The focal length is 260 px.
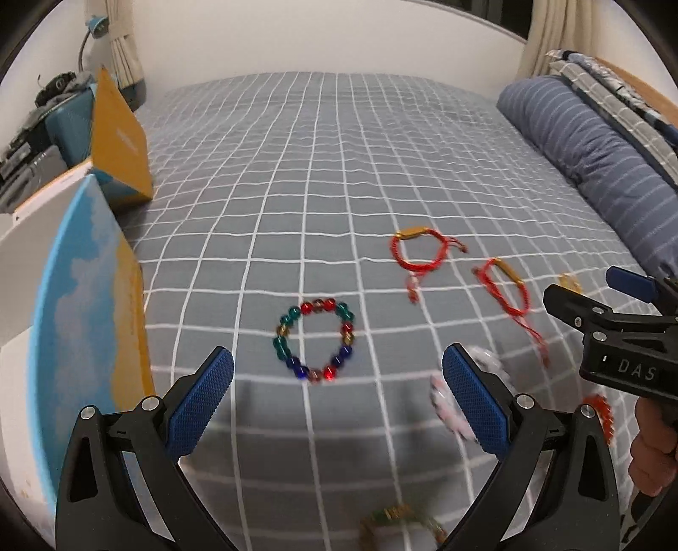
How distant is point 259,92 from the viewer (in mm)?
633

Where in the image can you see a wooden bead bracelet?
(398, 523)

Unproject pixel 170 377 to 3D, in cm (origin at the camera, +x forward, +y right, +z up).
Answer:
(15.2, -12.1, -7.2)

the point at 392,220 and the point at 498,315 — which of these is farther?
the point at 392,220

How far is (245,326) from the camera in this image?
0.184m

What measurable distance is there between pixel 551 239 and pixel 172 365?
0.469m

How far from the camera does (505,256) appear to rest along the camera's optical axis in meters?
0.251

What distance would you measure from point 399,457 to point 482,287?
0.168 meters

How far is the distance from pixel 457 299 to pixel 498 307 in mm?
44

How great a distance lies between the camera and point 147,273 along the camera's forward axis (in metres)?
0.210

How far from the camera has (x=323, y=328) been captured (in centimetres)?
18.9

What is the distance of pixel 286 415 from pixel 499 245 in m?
0.283

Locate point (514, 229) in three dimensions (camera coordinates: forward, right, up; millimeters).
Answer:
(289, 239, 66)

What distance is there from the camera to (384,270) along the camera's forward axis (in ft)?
0.746

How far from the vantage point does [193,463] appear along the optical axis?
0.387 ft

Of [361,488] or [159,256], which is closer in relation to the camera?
[361,488]

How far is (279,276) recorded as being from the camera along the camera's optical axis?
0.716ft

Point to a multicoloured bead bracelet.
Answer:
[315, 343]

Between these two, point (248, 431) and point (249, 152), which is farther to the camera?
point (249, 152)
